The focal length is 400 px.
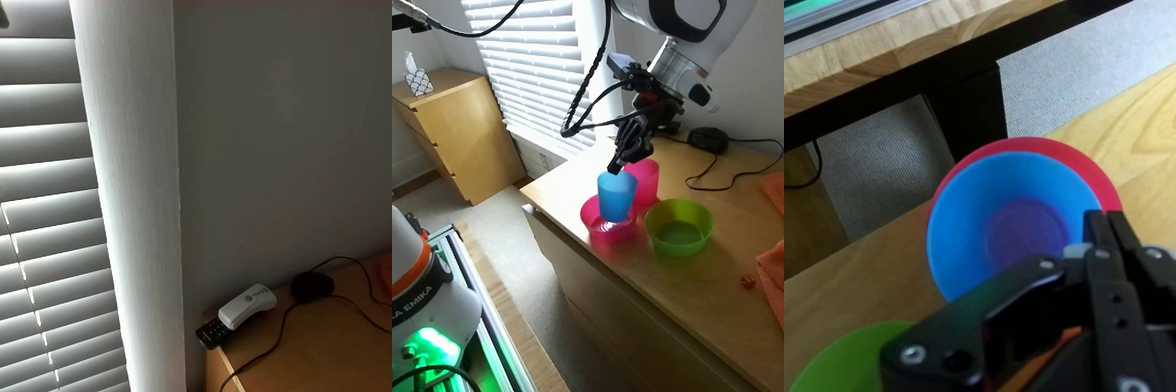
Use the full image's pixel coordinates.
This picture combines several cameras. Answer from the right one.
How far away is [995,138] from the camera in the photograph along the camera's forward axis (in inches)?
26.21

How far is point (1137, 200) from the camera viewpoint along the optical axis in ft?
0.920

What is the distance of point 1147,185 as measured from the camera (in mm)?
283

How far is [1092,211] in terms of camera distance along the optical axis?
16.2 cm

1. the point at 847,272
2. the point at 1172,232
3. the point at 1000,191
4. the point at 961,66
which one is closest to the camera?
the point at 1000,191

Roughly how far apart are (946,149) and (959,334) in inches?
43.65

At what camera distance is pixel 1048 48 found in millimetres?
1264

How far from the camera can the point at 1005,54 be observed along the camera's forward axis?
478 mm

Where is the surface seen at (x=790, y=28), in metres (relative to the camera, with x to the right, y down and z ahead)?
(-0.164, -0.147, 0.375)

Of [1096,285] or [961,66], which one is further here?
[961,66]

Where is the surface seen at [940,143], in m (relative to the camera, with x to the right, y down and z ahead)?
(-0.113, -0.154, 1.194)

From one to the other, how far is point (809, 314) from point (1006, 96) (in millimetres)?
1032

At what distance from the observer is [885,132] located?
4.032ft

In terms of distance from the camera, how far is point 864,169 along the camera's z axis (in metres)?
1.201

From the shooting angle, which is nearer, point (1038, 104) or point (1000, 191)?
point (1000, 191)

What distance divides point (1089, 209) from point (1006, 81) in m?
1.122

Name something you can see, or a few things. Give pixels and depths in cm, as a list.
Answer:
- cup (962, 222): 18.6 cm

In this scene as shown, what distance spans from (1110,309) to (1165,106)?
26.2 cm
